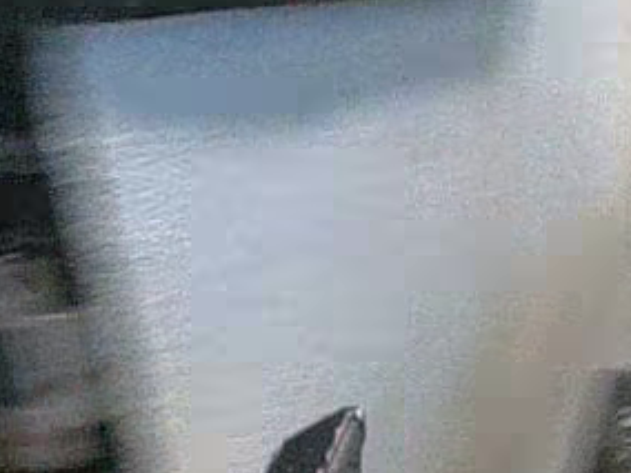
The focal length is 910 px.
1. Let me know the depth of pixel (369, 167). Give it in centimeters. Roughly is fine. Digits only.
56
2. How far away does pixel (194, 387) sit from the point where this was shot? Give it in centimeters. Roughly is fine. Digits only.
38
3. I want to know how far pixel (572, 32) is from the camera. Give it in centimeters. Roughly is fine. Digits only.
82
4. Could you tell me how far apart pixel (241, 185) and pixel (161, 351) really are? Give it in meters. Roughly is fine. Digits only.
0.09
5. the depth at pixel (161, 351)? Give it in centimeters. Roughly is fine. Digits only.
36
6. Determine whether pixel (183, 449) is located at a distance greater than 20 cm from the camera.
yes
